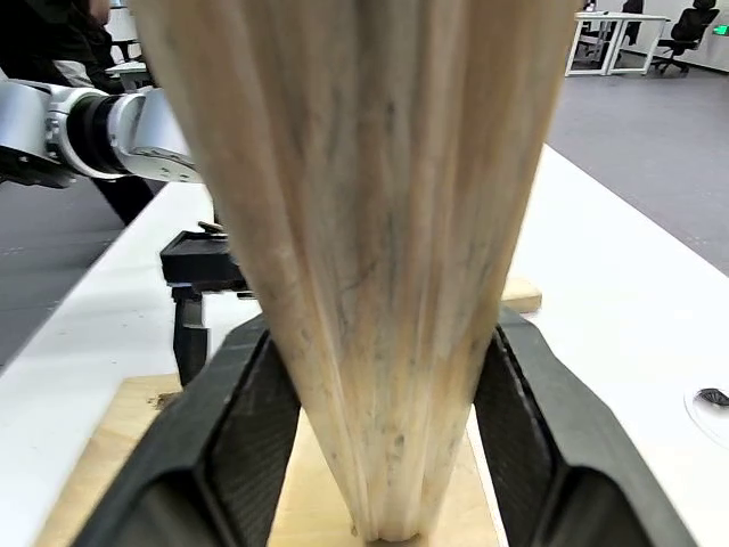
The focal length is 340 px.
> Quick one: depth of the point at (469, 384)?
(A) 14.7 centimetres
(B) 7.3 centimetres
B
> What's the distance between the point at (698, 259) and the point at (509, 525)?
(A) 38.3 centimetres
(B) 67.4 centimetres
A
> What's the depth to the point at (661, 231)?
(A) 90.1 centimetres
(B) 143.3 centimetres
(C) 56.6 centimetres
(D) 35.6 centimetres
D
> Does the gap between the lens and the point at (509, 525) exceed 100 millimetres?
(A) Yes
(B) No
B
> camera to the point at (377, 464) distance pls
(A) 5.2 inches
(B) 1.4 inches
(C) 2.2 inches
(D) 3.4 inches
D
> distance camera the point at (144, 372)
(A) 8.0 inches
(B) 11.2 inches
B
